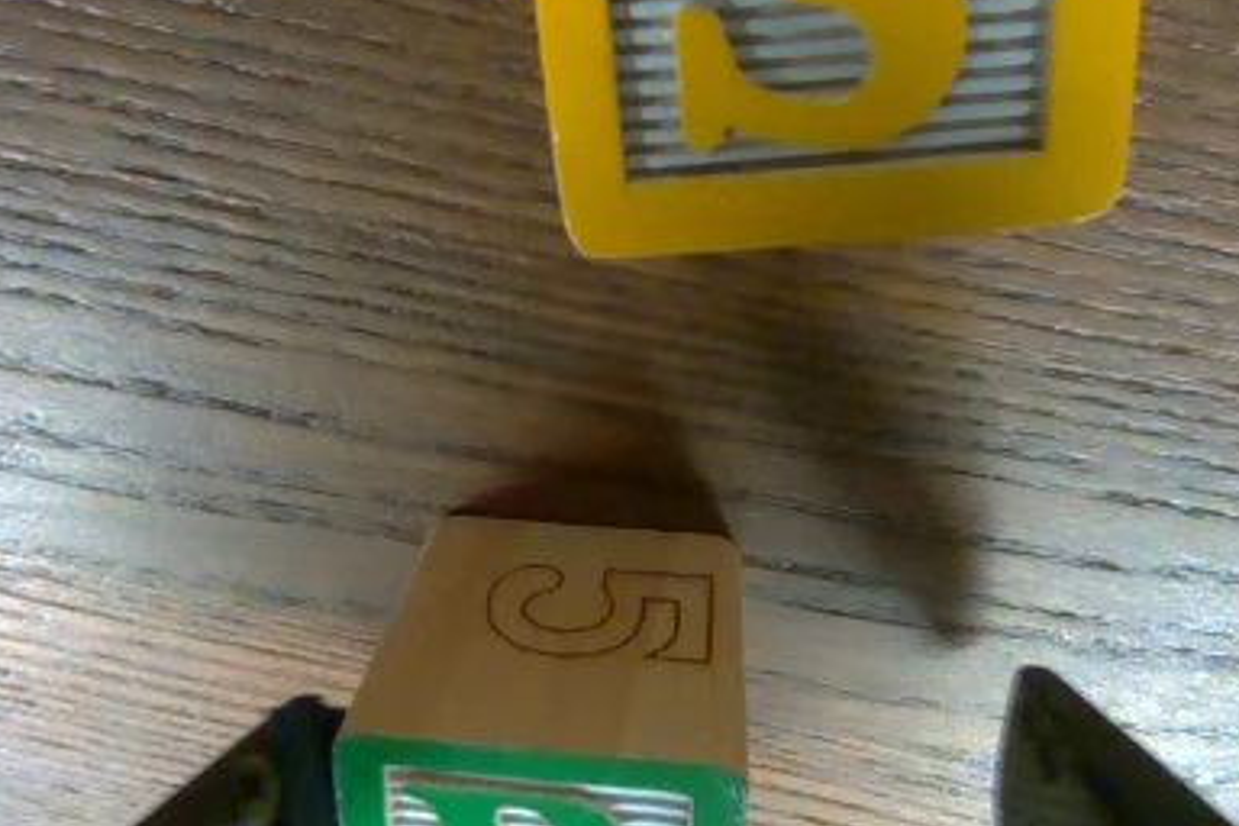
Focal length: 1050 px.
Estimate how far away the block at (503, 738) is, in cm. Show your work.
Real span ≈ 2.9 cm
Opposite edges: (340, 738), (743, 738)
Span in the image = 743 − 340 = 403 px
Distance = focal length × real span ÷ span in the image = 1050 × 2.9 ÷ 403 = 7.6 cm
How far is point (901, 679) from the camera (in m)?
0.107
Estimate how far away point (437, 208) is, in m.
0.090
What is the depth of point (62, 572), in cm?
10.9
